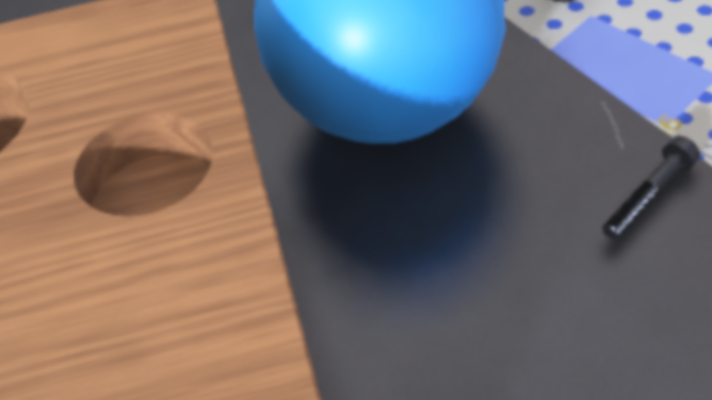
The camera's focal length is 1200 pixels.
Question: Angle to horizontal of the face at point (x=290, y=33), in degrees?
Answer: 63

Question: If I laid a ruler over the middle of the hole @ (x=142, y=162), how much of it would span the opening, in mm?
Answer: 25

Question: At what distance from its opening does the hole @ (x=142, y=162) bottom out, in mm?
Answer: 11

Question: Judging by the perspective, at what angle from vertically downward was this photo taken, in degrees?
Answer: 43

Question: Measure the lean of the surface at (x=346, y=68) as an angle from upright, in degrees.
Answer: 16

